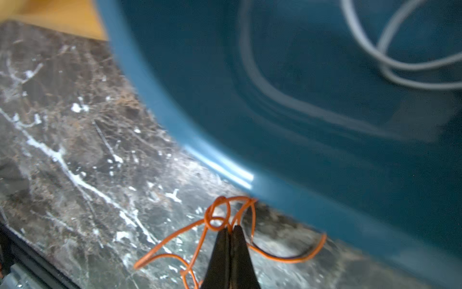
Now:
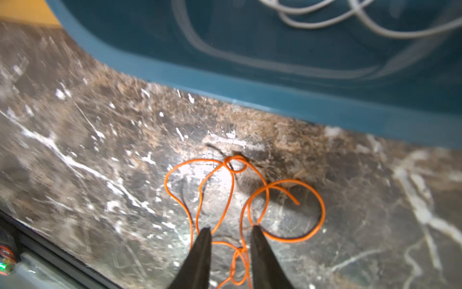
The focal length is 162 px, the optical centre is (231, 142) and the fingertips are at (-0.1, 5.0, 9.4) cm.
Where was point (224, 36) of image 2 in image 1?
[298, 80]
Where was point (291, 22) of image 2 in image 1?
[393, 78]
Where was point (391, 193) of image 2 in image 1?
out of view
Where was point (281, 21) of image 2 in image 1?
[381, 74]
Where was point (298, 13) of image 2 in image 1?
[405, 69]
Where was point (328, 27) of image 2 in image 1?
[441, 91]
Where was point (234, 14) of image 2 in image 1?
[321, 57]
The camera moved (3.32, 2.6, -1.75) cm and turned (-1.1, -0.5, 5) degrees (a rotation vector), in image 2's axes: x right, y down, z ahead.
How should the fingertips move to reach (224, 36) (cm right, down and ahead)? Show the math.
Same point in image 1: (298, 80)
Lens distortion: small
Corrected for the turn = (298, 80) rotated by (1.1, 0.5, -5) degrees = (294, 70)
Parallax in x = 294 - 224 = 70 px
Pixels from centre = 294 - 231 = 63 px
Depth = (focal length * move right - pixels from centre * move ahead) / parallax = (162 * 3.32 - 63 * (-1.75)) / 70 = (537.84 - (-110.25)) / 70 = 648.09 / 70 = 9.3 cm
Right of the camera: about -0.4 cm
Down from the camera: about -5.7 cm
From the fingertips = (right, down, depth) - fingertips = (-0.4, -5.7, 9.3) - (-0.1, 5.0, 9.4) = (-0.3, -10.7, -0.1) cm
Between the fingers? no
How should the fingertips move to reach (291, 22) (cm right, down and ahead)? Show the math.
Same point in image 1: (393, 78)
Lens distortion: small
Corrected for the turn = (393, 78) rotated by (1.1, 0.5, -5) degrees = (391, 60)
Parallax in x = 391 - 291 = 100 px
Pixels from centre = 391 - 231 = 160 px
Depth = (focal length * move right - pixels from centre * move ahead) / parallax = (162 * 3.32 - 160 * (-1.75)) / 100 = (537.84 - (-280)) / 100 = 817.84 / 100 = 8.2 cm
Right of the camera: about 3.0 cm
Down from the camera: about -5.7 cm
From the fingertips = (right, down, depth) - fingertips = (3.0, -5.7, 8.2) - (-0.1, 5.0, 9.4) = (3.1, -10.7, -1.2) cm
Between the fingers? no
